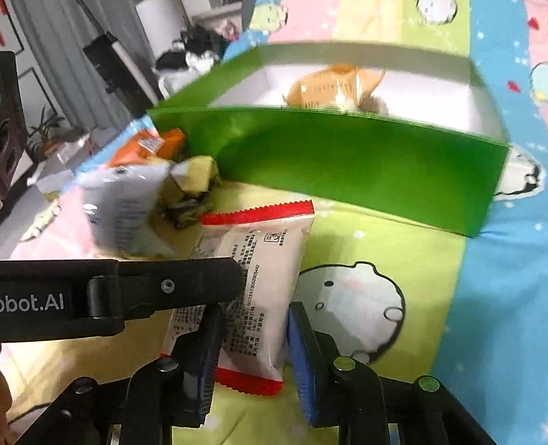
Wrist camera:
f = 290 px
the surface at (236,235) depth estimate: 14.1 centimeters.
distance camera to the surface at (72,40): 116.8 centimeters.
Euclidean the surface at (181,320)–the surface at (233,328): 3.0 centimeters.
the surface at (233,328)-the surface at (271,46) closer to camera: The surface at (233,328).
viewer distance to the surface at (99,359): 13.9 centimeters.
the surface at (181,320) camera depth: 12.6 centimeters.
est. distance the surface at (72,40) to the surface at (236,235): 196.4 centimeters.
